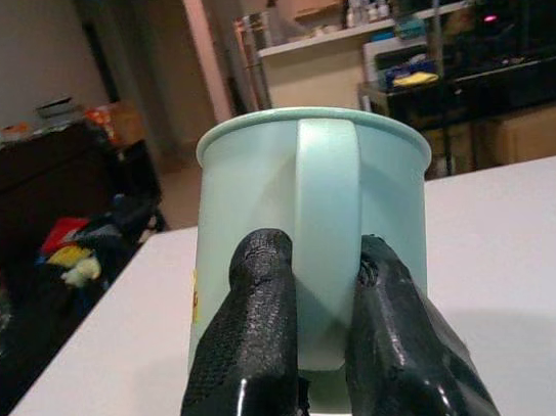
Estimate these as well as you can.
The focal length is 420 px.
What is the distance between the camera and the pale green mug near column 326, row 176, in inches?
Roughly 3.3 in from the viewpoint.
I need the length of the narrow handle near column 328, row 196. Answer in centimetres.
5.2 cm.
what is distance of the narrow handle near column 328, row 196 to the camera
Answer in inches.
Depth: 3.3 in.
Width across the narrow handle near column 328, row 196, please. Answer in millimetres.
Just about 13 mm.
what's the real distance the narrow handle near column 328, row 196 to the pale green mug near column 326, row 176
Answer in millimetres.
That's roughly 4 mm.
